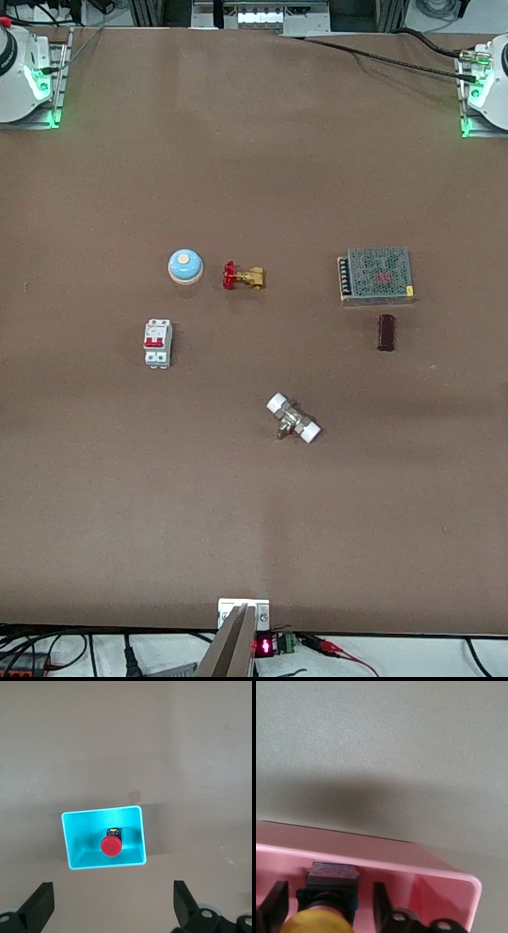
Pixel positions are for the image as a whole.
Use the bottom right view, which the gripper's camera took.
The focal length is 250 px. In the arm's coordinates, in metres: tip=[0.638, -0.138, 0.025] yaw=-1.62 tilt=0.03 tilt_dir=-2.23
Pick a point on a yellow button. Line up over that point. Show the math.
Yellow button: at (318, 931)
Where the gripper would land: (331, 895)
Gap right in the picture ≈ -0.004 m
Gap up in the picture ≈ 0.012 m (as if seen from straight overhead; perspective puts the point's pixel below the landing spot)
Picture right, in the arm's axes = (cos(yaw), sin(yaw)) = (cos(-1.62), sin(-1.62)) = (-0.049, -0.999)
Picture up, in the arm's axes = (-sin(yaw), cos(yaw)) = (0.999, -0.049)
Move = gap right × picture right + gap up × picture up = -0.004 × (-0.049, -0.999) + 0.012 × (0.999, -0.049) = (0.012, 0.003) m
Goal = tip + move = (0.638, -0.138) + (0.012, 0.003) = (0.650, -0.135) m
Length of the move = √(0.012² + 0.003²) = 0.012 m
Already lined up (within 0.02 m)? 0.012 < 0.02, so yes
